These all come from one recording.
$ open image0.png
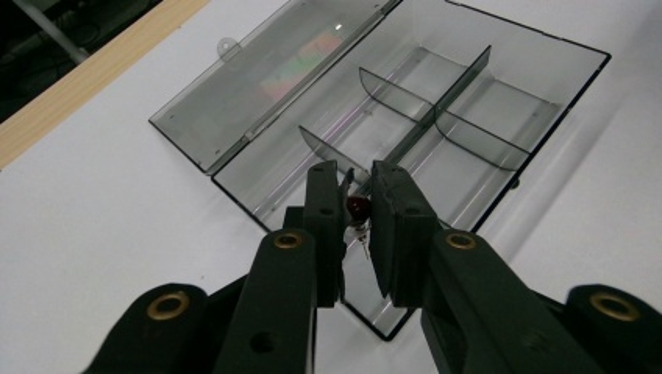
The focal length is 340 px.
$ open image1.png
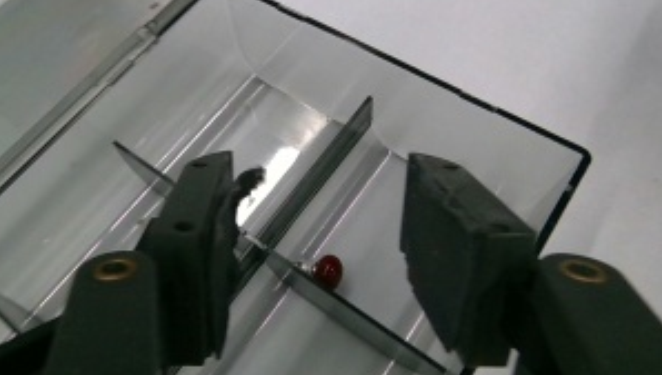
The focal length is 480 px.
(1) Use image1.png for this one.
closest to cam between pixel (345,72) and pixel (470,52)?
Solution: pixel (345,72)
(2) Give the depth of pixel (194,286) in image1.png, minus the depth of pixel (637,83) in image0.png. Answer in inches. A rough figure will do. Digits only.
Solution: -5
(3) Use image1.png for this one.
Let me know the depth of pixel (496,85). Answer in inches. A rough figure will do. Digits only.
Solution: 8
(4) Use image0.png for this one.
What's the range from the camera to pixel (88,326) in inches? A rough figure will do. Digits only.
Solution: 8
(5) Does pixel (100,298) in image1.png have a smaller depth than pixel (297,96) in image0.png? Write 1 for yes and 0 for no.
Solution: 1
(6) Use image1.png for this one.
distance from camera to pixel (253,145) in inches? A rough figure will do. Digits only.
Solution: 7
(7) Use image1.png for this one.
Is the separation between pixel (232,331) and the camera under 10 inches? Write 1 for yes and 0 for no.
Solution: 1
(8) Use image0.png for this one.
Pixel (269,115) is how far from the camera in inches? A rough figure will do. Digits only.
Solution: 8
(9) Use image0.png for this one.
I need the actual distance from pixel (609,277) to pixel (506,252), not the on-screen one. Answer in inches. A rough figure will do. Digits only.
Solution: 2
